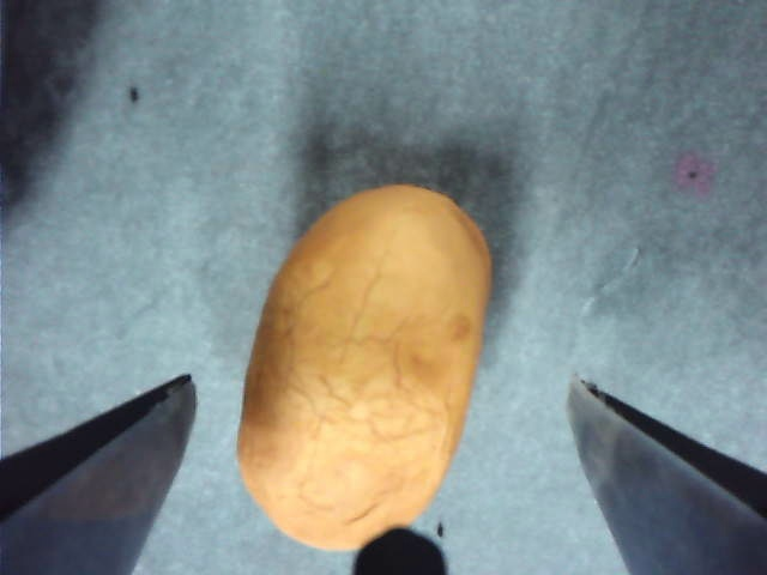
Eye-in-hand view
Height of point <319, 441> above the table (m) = 0.057
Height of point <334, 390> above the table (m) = 0.058
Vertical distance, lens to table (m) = 0.163
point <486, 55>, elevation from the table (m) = 0.000
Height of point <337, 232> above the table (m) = 0.043
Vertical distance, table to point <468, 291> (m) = 0.044
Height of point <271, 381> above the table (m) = 0.053
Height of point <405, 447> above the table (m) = 0.056
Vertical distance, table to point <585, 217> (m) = 0.000
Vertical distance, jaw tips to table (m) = 0.039
